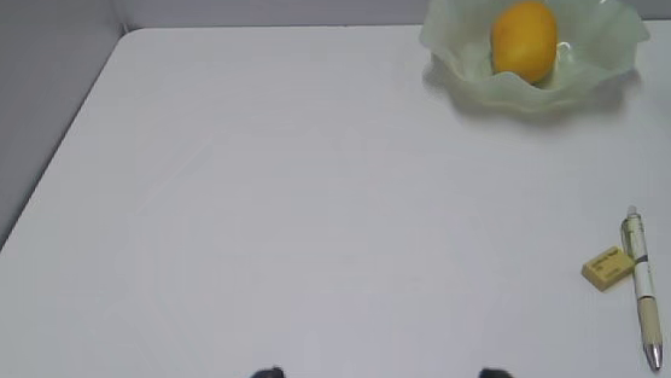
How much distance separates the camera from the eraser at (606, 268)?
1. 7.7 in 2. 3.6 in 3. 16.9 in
3
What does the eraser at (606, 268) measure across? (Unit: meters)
0.023 m
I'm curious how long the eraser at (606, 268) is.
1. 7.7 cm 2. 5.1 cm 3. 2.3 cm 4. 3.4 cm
4
